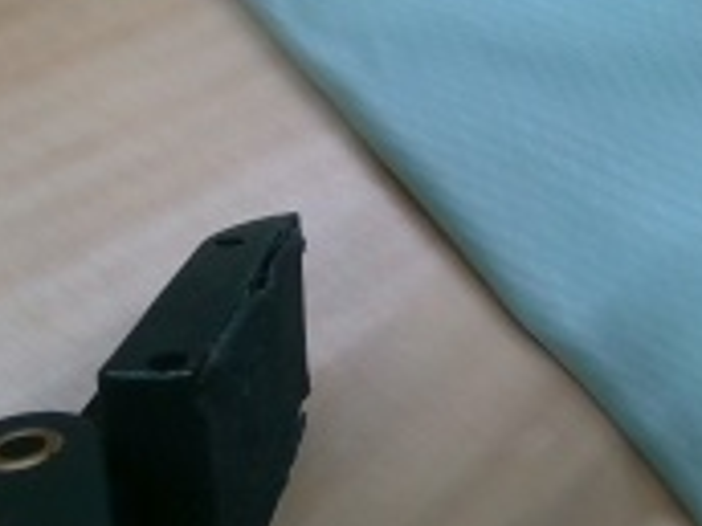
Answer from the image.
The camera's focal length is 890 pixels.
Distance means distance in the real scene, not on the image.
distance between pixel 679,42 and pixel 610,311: 0.054 metres
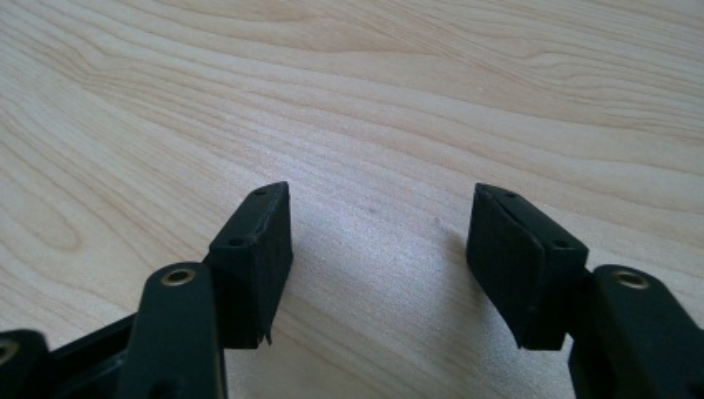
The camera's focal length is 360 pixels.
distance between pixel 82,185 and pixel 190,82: 0.054 metres
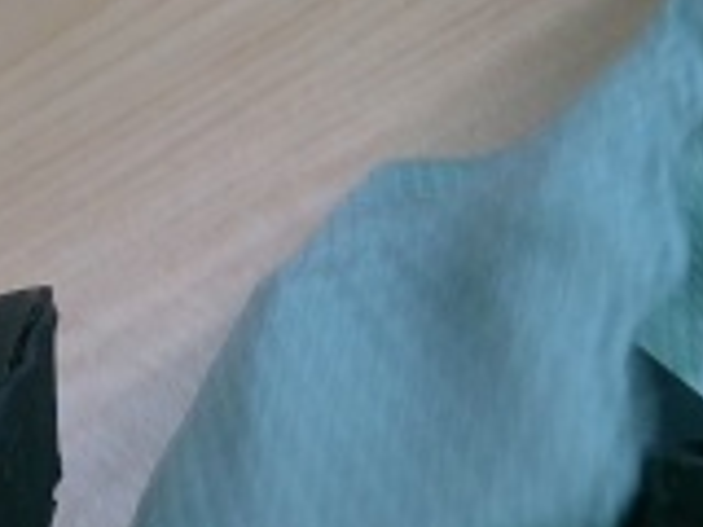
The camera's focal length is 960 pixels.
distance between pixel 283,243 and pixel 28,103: 0.057 metres
